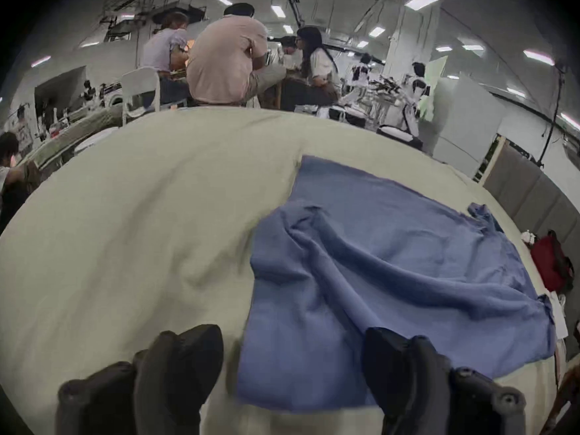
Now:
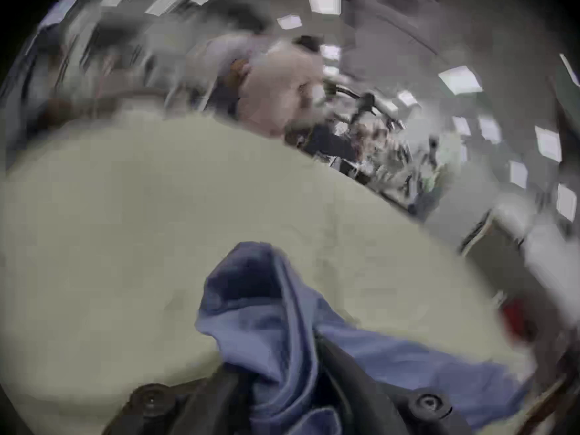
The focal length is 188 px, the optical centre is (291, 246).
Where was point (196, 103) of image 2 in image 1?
[150, 103]
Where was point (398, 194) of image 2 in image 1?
[397, 130]
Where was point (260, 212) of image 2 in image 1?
[167, 190]
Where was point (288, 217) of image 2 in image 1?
[208, 181]
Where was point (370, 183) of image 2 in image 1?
[367, 125]
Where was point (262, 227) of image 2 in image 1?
[162, 211]
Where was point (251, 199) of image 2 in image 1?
[162, 178]
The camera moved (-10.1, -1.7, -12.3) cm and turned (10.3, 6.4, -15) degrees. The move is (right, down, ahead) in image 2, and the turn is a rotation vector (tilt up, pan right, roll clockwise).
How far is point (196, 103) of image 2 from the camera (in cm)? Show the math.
Match in image 1: (150, 103)
Lens distortion: too large to triangulate
Depth by eye ≈ 103.4 cm
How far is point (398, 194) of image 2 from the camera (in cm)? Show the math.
Match in image 1: (397, 130)
Lens distortion: too large to triangulate
Depth by eye ≈ 269.6 cm
